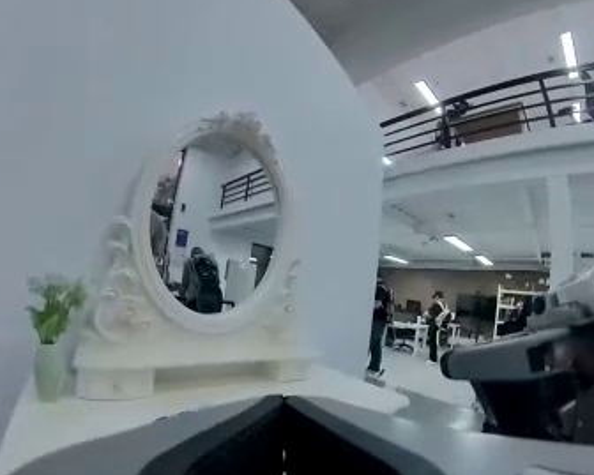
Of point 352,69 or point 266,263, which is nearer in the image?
point 266,263

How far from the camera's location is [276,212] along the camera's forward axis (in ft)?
3.340

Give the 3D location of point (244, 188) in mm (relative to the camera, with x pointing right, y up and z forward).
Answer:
(-186, 180, 945)

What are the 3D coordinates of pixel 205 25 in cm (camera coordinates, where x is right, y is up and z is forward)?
(-32.9, 81.4, 85.2)

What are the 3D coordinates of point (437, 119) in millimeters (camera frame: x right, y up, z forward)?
(1967, 1693, 3437)

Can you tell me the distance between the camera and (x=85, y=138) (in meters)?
0.601

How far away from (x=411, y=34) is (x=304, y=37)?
3720mm

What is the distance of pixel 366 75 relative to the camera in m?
4.288

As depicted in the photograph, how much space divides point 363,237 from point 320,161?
454mm

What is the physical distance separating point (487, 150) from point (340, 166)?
7.824ft

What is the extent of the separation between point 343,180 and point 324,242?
0.346 meters

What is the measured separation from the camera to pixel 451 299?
6.154 m

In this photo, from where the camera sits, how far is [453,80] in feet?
13.481

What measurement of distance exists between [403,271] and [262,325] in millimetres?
6419

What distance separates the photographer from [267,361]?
804mm

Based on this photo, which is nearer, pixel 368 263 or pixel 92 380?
pixel 92 380

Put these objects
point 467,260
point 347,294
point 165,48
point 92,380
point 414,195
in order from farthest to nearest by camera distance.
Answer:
point 467,260, point 414,195, point 347,294, point 165,48, point 92,380

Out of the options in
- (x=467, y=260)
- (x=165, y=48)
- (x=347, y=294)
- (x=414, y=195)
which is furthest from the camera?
(x=467, y=260)

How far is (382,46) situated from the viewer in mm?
3947

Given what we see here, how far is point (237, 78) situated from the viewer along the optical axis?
3.052 ft

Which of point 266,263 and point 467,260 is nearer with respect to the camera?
point 266,263

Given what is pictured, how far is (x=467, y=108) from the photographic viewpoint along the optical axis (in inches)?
122.41

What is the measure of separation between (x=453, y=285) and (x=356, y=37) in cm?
594.6
